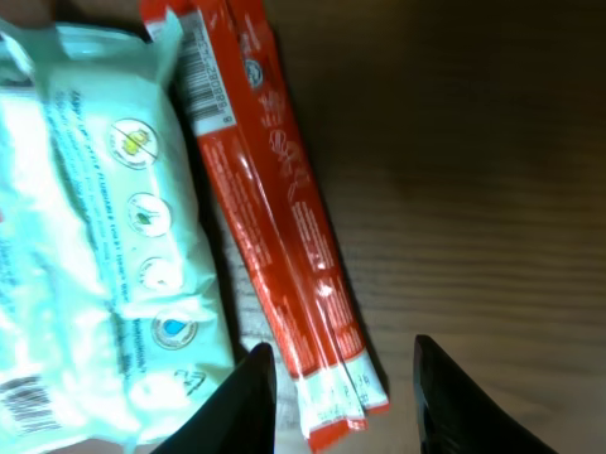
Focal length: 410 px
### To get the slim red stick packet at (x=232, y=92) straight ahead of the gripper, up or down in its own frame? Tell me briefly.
The gripper should go up.

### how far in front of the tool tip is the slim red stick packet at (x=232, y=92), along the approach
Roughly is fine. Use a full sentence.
Along the gripper's pointing direction, the slim red stick packet at (x=232, y=92) lies ahead of the fingertips by 2 in.

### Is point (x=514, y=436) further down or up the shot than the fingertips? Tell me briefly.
Point (x=514, y=436) is further down in the shot.

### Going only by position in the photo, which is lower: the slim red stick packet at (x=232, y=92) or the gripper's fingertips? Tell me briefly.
The gripper's fingertips are lower in the photo.

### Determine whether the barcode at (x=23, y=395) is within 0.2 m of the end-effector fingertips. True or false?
True.

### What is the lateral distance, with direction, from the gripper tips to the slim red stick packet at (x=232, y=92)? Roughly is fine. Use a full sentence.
Compared with the fingertips, the slim red stick packet at (x=232, y=92) sits off to the side by 1 in left.

